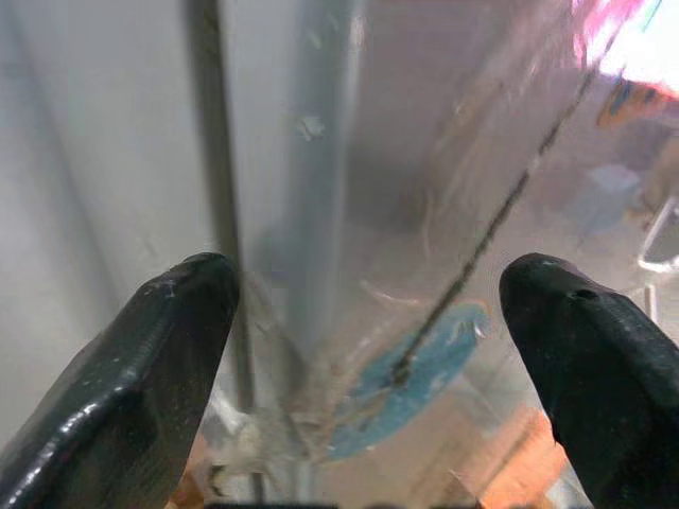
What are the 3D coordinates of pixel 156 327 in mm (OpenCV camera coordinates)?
(-28, 11, 65)

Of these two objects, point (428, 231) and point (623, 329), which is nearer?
point (623, 329)

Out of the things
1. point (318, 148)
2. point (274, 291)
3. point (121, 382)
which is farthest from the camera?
point (274, 291)

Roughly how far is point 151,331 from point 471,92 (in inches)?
2.68

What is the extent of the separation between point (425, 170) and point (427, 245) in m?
0.019

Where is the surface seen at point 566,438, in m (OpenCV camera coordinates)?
(0.040, 0.033, 0.077)

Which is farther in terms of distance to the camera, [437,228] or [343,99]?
[437,228]

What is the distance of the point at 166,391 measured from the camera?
0.213 ft

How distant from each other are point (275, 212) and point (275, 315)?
0.106 feet

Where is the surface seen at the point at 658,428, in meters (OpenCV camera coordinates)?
(0.041, 0.023, 0.057)

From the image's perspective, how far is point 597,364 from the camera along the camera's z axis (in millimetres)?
68

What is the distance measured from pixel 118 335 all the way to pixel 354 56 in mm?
56

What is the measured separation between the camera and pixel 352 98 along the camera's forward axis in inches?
2.84

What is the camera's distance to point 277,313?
0.363 feet

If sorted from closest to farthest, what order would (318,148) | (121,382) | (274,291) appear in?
(121,382)
(318,148)
(274,291)

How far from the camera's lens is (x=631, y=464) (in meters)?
0.061

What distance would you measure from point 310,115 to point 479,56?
3.2 centimetres

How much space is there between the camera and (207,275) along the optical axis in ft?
0.276

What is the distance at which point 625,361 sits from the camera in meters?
0.062

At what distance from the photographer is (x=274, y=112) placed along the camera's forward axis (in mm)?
80

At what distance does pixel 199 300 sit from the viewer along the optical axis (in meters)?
0.079

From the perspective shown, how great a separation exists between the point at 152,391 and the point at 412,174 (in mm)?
58
